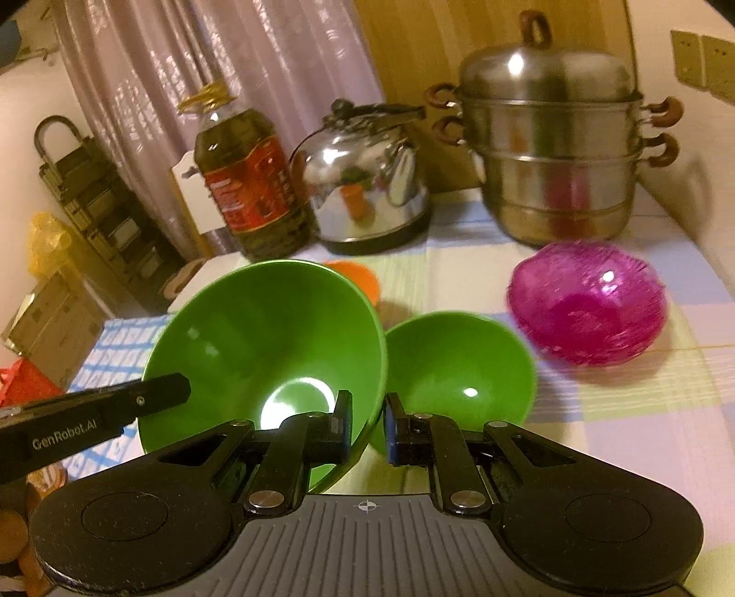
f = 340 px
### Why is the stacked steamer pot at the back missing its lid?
It isn't missing its lid; a domed metal lid with a handle on top is covering it.

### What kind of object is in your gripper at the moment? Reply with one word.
Bowl

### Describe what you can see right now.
A black gripper is holding a green bowl over a table with another green bowl, a shiny pink bowl, a metal kettle, a stacked steamer pot and a large bottle of dark liquid.

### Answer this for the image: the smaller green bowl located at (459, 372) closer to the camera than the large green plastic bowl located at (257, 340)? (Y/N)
N

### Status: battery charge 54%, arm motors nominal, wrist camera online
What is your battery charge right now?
My battery charge is 54%.

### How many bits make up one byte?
Eight bits

